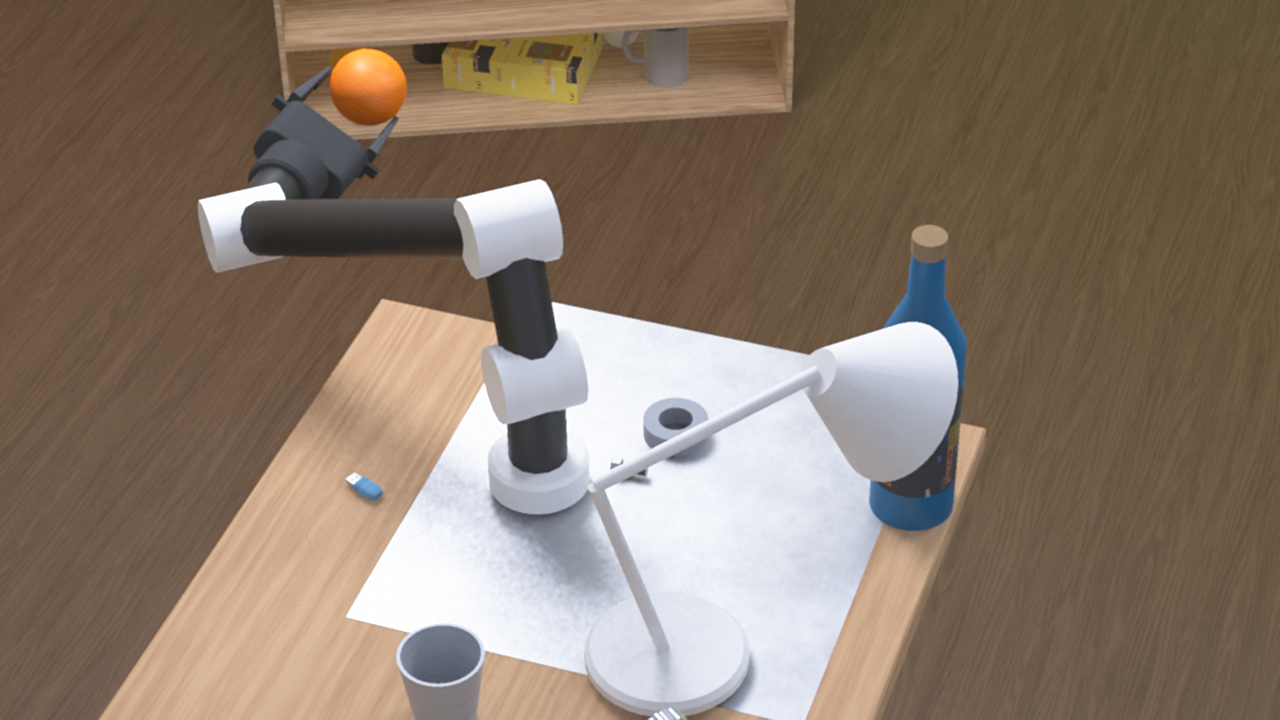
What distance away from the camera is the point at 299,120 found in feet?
8.991

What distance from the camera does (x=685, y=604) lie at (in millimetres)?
2370

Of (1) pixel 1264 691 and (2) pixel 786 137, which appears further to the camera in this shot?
(2) pixel 786 137

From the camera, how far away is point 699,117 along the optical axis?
437.8cm

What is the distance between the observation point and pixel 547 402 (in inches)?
95.04

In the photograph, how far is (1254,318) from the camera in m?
3.974

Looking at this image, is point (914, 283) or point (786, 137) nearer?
point (914, 283)

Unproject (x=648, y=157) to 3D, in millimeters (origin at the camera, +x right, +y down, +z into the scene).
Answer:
(13, -315, 4296)

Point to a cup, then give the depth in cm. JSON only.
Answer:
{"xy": [442, 671], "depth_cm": 229.7}

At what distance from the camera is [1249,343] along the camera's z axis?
393.1 centimetres

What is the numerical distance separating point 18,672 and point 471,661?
1353mm

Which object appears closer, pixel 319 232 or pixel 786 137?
pixel 319 232

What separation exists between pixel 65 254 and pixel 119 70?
49.0 cm

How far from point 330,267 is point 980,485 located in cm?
103.7

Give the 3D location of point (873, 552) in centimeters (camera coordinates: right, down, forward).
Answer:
(20.6, 17.0, 244.4)

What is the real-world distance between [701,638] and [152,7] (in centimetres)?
259.9

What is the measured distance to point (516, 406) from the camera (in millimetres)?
2403

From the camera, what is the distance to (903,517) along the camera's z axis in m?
2.455
